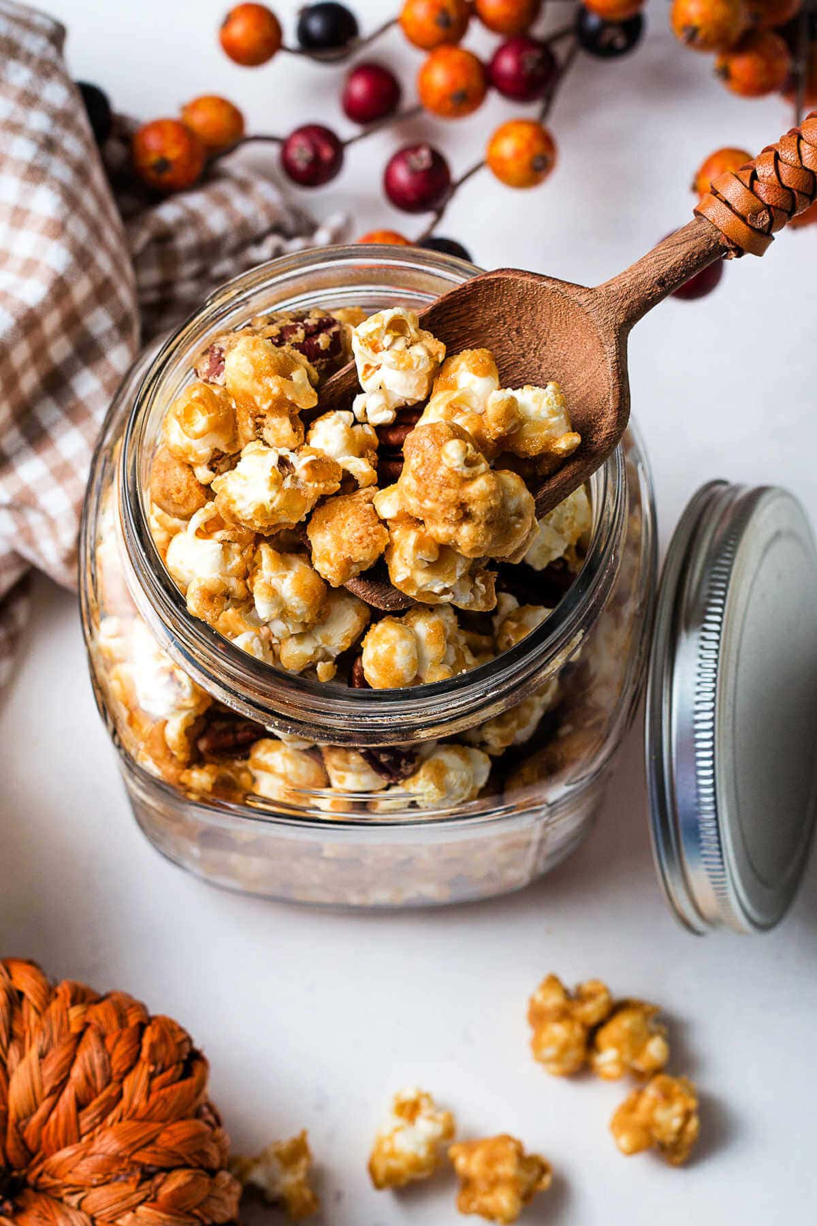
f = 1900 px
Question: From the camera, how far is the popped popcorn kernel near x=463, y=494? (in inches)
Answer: Approximately 14.1 in

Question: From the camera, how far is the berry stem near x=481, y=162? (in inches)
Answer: Approximately 20.9 in

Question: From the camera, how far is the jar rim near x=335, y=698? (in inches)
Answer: Approximately 15.2 in

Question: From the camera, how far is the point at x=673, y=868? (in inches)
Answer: Approximately 18.1 in

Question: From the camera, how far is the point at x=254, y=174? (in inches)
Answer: Approximately 21.2 in

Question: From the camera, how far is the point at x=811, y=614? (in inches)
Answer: Approximately 19.8 in

